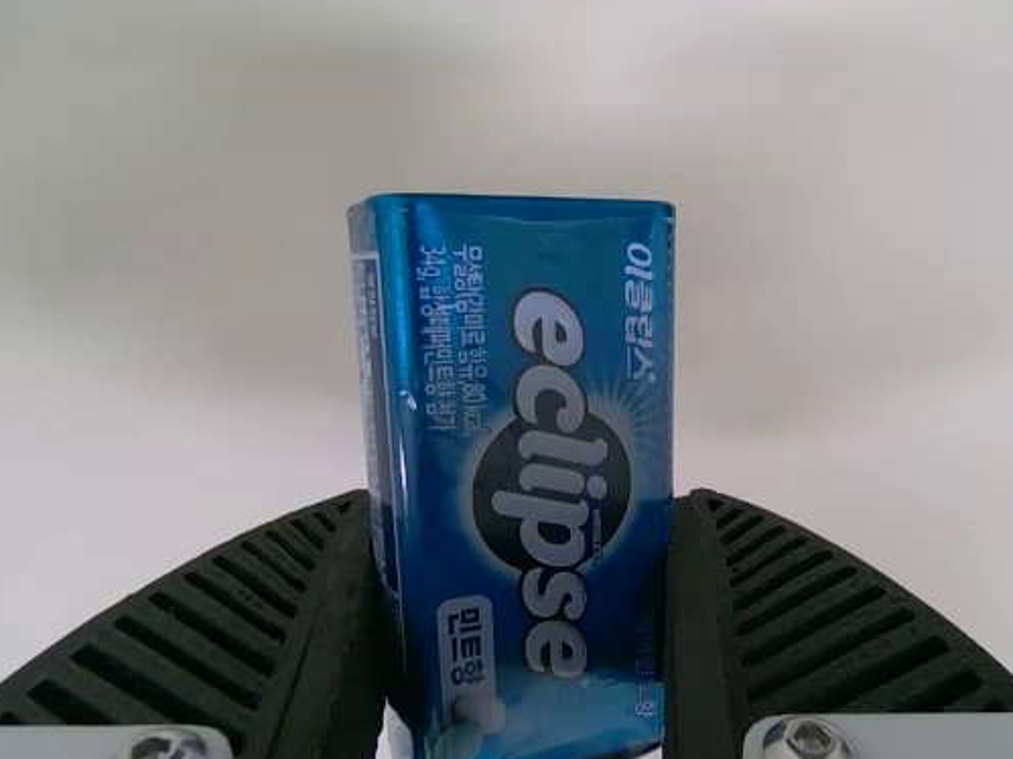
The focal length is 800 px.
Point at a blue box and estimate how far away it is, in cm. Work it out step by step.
Position in the image: (512, 313)
Endpoints: (372, 501), (670, 501)
Size in the image = 670 - 372 = 298 px
Physical size ~ 3.7 cm
Distance = focal length * physical size / size in the image = 800 * 3.7 / 298 = 9.9 cm
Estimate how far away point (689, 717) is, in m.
0.073
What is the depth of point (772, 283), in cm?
18.9
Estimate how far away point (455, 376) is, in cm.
9.0
